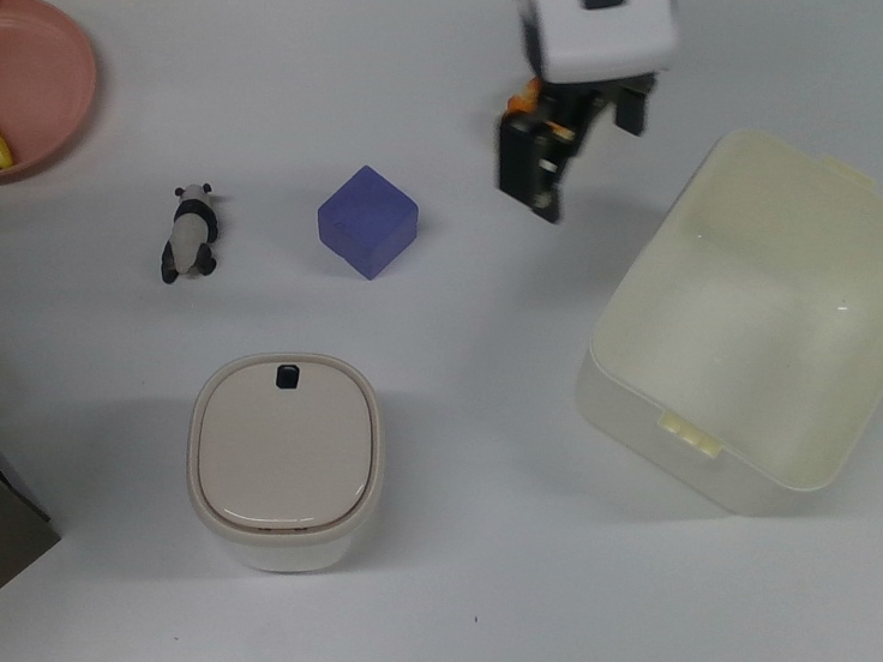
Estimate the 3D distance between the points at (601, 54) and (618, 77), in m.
0.090
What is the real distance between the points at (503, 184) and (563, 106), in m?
0.064
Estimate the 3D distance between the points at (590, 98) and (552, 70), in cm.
11.3
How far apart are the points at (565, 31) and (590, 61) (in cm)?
1.9
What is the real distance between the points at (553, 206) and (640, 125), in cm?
9.1
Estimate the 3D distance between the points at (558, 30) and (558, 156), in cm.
14.1
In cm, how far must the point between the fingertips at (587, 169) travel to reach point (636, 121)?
4.6
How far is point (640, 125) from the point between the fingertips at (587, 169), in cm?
4.6
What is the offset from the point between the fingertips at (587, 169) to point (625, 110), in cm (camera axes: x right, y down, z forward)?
2.5, -3.9, -0.1
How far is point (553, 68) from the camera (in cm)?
52.0
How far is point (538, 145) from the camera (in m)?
0.618
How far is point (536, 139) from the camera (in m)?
0.610
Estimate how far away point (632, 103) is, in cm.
70.4
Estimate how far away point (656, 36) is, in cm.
50.9
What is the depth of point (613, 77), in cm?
59.6
